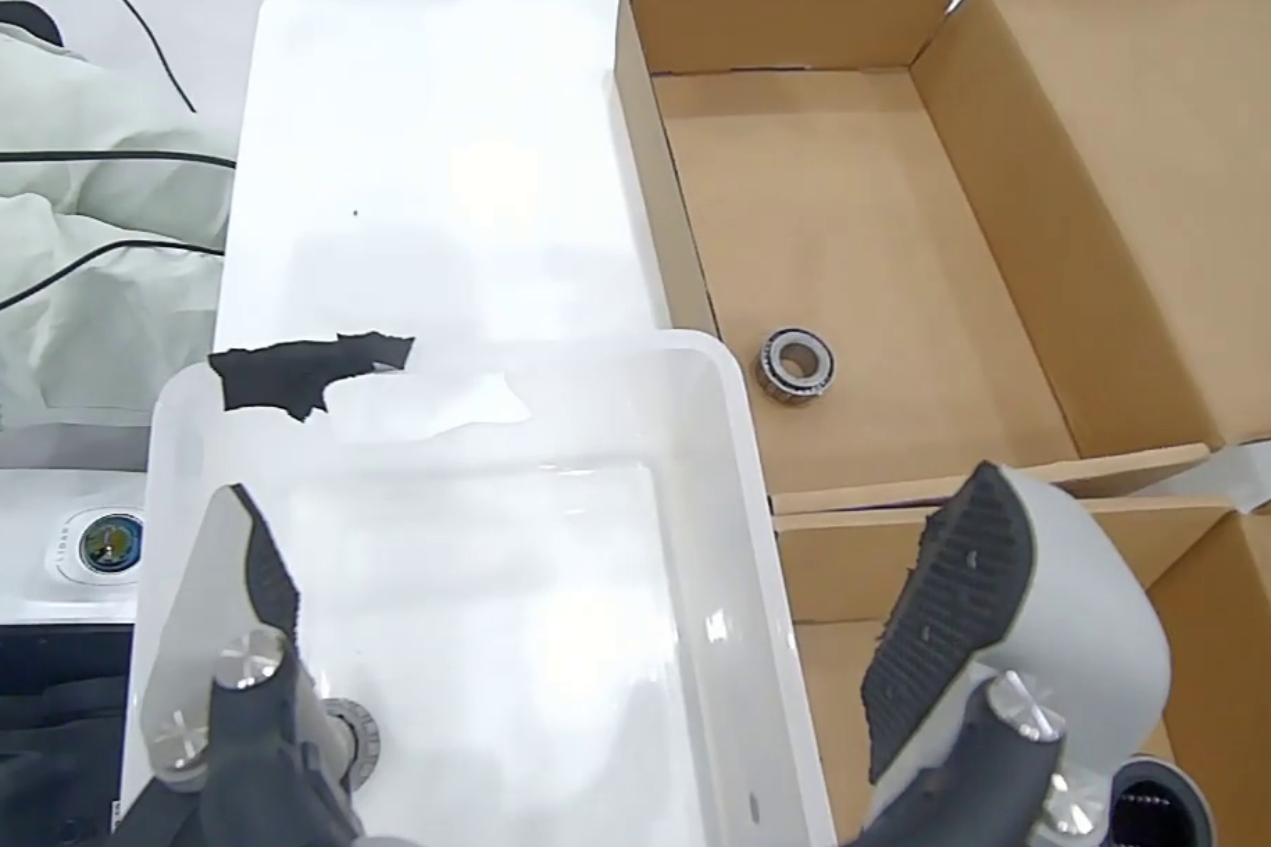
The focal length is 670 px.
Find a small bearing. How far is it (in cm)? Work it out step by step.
Position in the image: (796, 367)
Endpoints: (759, 365), (834, 365)
Apparent size = 834 - 759 = 75 px
Real size ~ 3.8 cm
Distance = focal length * real size / apparent size = 670 * 3.8 / 75 = 33.9 cm
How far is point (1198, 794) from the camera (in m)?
0.209
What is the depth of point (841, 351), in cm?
34.6
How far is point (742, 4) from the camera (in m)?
0.375
